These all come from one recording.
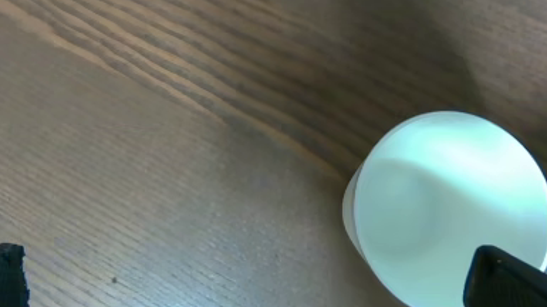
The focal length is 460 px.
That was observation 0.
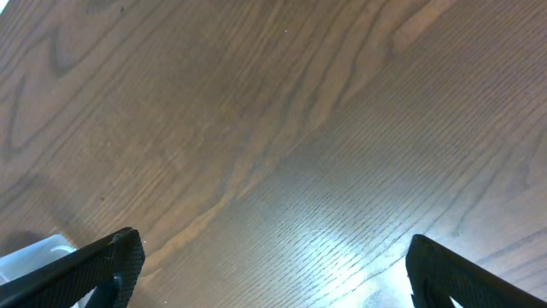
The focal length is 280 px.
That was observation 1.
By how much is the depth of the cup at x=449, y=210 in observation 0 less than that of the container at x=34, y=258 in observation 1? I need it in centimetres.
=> 9.9 centimeters.
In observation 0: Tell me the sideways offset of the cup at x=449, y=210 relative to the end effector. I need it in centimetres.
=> Right 11.6 centimeters.
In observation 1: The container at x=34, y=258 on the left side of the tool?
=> Yes.
